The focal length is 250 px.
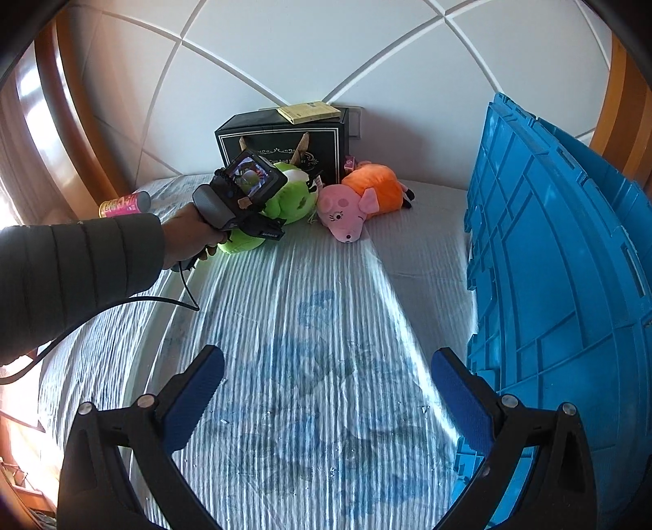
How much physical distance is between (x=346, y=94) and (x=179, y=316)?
57.2cm

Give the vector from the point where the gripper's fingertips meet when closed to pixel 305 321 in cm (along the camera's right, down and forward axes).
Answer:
(-3.3, 3.4, 25.7)

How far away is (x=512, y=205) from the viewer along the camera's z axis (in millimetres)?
201

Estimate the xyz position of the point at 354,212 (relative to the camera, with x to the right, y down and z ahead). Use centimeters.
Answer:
(5.2, -11.7, 44.6)

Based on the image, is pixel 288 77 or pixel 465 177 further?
pixel 465 177

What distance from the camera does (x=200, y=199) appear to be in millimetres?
313

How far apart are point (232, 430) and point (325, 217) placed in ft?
1.286

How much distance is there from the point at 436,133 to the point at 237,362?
0.625 meters

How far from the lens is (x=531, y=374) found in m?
0.124

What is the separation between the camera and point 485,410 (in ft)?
0.205

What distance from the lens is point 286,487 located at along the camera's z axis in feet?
0.801

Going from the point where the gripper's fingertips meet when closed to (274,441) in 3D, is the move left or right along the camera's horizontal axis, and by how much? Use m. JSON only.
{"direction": "left", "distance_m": 0.071}

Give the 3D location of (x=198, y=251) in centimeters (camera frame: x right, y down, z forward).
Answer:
(-17.8, -3.5, 31.7)

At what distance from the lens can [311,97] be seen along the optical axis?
0.469 metres

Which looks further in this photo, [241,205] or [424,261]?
[424,261]

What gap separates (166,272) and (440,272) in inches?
21.52

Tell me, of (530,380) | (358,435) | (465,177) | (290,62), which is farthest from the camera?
(465,177)

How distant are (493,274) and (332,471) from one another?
1.026 ft

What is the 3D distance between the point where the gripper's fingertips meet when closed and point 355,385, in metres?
0.232

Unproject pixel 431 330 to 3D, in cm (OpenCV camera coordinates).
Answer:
(16.5, 8.3, 36.4)

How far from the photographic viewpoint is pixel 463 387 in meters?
0.078

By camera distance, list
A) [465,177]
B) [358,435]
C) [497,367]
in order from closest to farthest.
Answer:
[497,367] < [358,435] < [465,177]

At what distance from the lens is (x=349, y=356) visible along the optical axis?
1.152 ft

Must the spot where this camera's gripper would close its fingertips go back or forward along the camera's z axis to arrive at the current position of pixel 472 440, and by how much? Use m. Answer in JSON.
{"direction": "back", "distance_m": 0.064}

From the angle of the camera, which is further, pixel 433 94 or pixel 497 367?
pixel 433 94

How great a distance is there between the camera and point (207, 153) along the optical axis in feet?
2.055

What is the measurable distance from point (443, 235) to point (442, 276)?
0.107 metres
